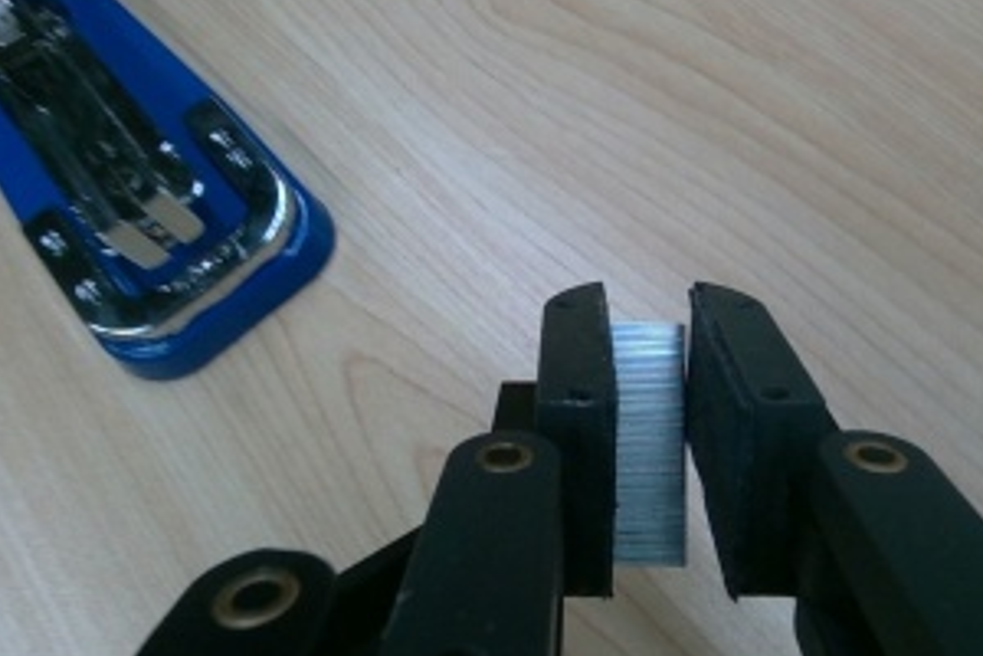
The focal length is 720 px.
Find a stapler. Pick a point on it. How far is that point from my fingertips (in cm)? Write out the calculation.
Where the fingertips would meet: pixel (644, 339), depth ≈ 11.2 cm
Stapler: pixel (178, 227), depth ≈ 14.2 cm
Ahead = object depth - fingertip depth = 14.2 - 11.2 = 3.0 cm
Right of the fingertips ≈ -9.1 cm
Down from the fingertips ≈ -2.0 cm
Straight-line distance = √(ahead² + right² + down²) = √(3.0² + (-9.1)² + (-2.0)²) = 9.8 cm
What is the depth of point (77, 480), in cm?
15.5
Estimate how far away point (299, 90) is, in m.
0.20
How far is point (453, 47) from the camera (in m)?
0.20
